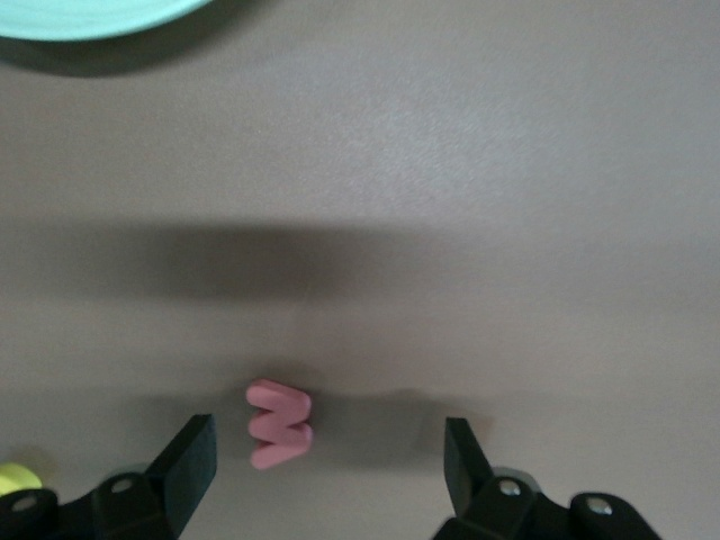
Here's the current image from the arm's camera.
### What vertical jog, in the end effector's frame, puts the fingertips in line with the blue plate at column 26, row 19?
Nudge it 14.5 cm up.

### Is the blue plate positioned to the left or right of the gripper in this frame?
Easy: left.

### Need depth of the blue plate from the camera.
Approximately 14.5 cm.

